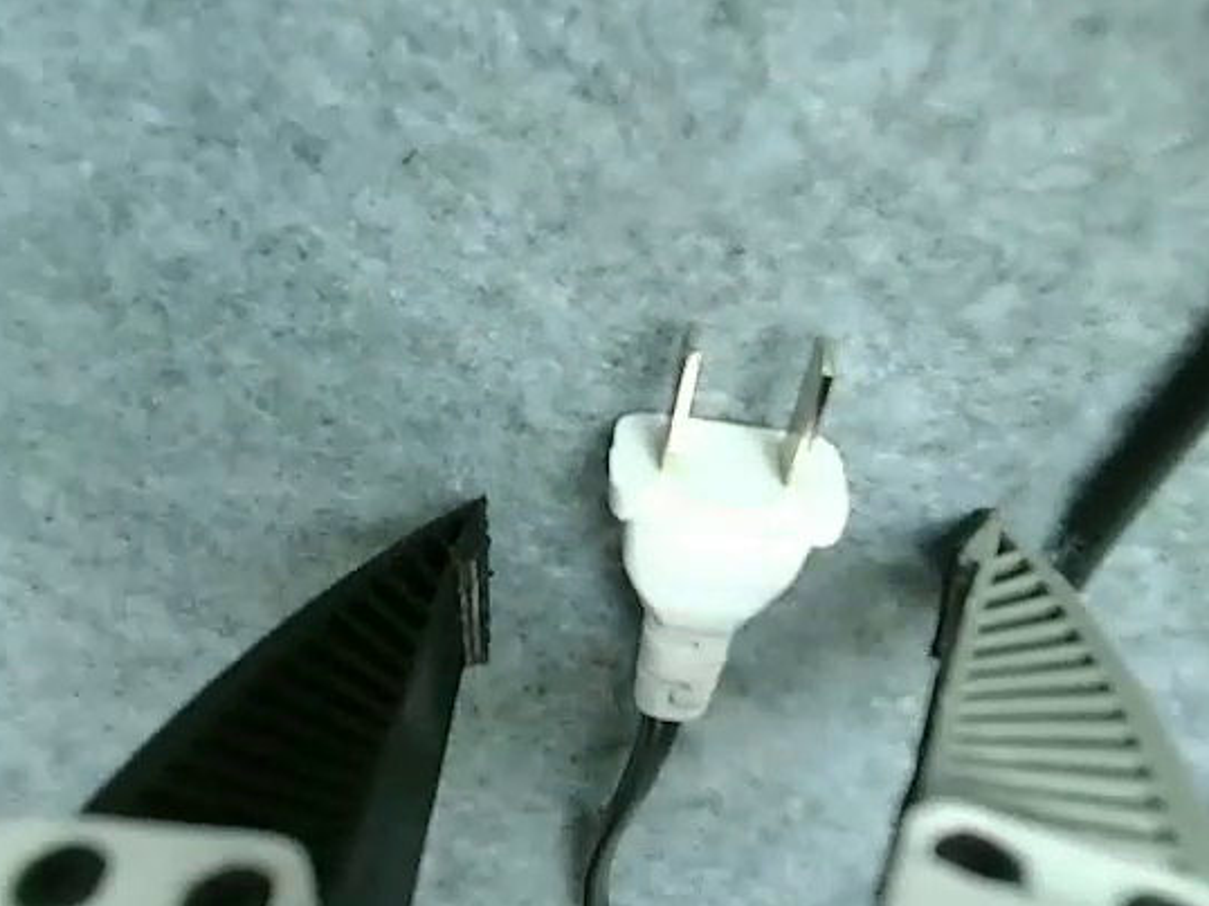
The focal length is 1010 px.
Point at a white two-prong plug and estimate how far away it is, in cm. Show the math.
Pixel: (722, 504)
Edge pixels: (624, 539), (845, 514)
Size in pixels = sqrt((845 - 624)^2 + (539 - 514)^2) = 222 px
Actual size: about 2.3 cm
Distance from the camera = focal length * actual size / size in pixels = 1010 * 2.3 / 222 = 10.5 cm
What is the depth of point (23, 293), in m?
0.107
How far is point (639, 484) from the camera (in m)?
0.104
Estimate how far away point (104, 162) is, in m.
0.096
